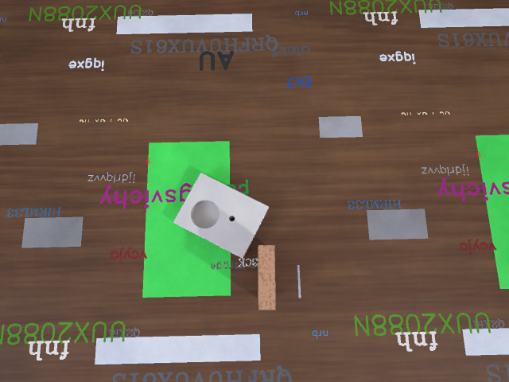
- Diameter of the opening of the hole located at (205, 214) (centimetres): 2.7
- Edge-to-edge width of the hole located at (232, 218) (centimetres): 0.6
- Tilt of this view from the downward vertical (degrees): 12
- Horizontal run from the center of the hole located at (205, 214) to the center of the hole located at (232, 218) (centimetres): 2.6
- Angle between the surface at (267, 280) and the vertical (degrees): 90
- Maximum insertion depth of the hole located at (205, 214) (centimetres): 1.1
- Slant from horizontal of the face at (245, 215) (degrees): 0
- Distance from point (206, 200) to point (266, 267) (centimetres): 10.5
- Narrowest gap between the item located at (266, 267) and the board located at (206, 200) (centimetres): 0.8
